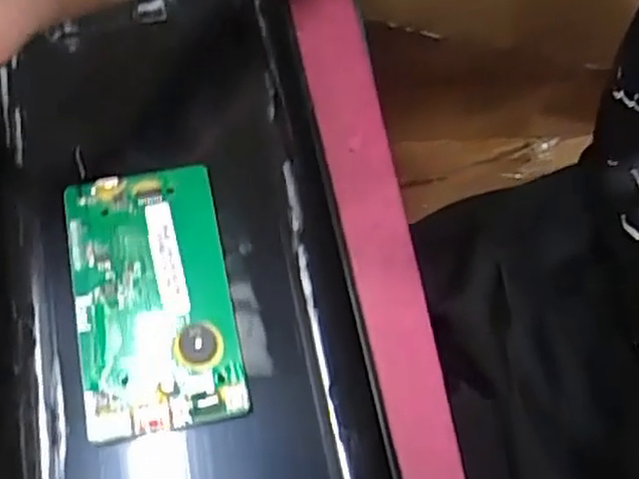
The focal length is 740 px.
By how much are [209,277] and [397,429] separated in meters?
0.095

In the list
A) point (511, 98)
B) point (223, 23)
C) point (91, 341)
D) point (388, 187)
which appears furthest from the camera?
point (511, 98)

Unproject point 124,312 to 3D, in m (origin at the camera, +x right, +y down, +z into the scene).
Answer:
(-0.077, 0.029, 0.289)

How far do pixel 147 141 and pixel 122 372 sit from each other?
0.521 feet

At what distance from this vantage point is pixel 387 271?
1.014 ft

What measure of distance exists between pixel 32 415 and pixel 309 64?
19.9 cm

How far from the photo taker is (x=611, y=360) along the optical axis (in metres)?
0.432

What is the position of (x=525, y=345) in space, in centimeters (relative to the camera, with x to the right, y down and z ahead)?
(13.4, 6.9, 48.3)

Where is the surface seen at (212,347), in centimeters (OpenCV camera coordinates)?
(-4.1, 4.1, 28.1)

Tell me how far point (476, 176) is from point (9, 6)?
793 mm

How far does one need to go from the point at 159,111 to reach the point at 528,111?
63.4cm

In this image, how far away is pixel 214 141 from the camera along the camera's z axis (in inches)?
15.96

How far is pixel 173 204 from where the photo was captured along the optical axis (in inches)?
12.15

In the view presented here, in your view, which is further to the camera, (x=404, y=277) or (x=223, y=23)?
(x=223, y=23)

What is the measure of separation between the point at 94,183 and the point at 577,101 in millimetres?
743

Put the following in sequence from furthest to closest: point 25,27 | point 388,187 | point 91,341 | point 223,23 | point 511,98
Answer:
point 511,98 > point 223,23 > point 388,187 > point 91,341 > point 25,27

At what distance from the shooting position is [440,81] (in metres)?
0.822

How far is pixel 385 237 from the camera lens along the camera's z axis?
315mm

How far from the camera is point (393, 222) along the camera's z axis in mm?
318

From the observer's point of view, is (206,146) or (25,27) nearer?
(25,27)

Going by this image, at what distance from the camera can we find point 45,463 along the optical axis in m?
0.269

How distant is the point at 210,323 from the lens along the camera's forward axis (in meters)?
0.285

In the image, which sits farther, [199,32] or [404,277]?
[199,32]
